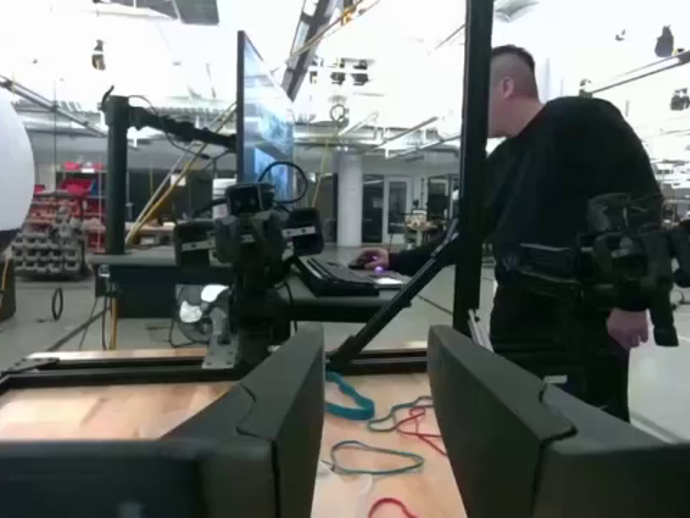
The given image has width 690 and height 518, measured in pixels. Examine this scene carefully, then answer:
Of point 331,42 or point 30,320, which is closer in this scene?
point 30,320

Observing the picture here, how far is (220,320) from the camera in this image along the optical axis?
0.691 metres

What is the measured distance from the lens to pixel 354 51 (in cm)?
423.2

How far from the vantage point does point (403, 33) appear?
416.1 cm

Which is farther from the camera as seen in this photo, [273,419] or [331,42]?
[331,42]

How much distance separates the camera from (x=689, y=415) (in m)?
2.072

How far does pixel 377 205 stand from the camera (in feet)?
14.264

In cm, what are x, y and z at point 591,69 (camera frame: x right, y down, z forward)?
(200.8, -154.0, 381.4)

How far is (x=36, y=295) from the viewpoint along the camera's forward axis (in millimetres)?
3536

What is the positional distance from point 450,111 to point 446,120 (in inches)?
3.44

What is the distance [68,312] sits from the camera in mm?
3229

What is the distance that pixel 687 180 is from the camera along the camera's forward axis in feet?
13.688

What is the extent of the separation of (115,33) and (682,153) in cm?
512.9

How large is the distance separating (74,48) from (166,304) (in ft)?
14.273

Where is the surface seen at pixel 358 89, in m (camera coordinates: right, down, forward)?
(0.127, -1.579, 4.364)

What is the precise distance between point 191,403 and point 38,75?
15.608 feet

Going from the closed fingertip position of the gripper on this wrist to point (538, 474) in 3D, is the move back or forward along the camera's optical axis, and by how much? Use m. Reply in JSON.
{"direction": "back", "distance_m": 0.050}

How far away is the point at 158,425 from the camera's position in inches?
17.45

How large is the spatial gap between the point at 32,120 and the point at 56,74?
1.539ft

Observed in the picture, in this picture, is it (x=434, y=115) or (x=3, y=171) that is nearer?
(x=3, y=171)

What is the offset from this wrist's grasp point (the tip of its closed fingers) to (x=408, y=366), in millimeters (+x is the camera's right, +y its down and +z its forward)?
(77, 122, 507)

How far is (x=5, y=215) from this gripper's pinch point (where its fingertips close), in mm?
362

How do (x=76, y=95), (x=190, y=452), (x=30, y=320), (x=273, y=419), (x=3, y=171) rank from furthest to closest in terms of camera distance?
(x=76, y=95) → (x=30, y=320) → (x=3, y=171) → (x=273, y=419) → (x=190, y=452)

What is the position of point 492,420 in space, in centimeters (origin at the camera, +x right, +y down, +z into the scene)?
(2.3, 2.5, 7.3)

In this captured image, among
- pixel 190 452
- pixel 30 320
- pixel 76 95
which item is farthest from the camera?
pixel 76 95

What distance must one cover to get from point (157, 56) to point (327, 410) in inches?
179.01

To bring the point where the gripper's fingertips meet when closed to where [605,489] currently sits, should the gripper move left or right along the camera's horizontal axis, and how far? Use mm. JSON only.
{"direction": "right", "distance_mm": 19}
